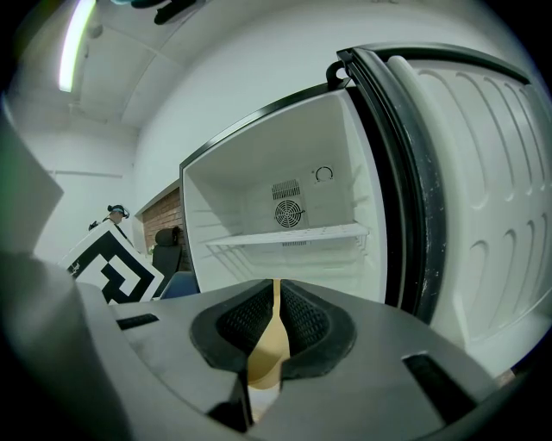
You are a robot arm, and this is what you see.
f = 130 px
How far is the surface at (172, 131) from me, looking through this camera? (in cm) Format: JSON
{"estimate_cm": 89.2}
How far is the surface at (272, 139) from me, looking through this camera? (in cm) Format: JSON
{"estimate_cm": 22.9}
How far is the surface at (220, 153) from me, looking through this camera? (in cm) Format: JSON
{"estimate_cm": 24.8}
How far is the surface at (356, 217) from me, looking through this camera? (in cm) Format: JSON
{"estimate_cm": 24.4}
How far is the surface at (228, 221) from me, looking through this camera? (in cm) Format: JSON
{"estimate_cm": 41.1}
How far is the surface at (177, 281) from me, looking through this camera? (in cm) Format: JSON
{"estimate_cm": 63.5}
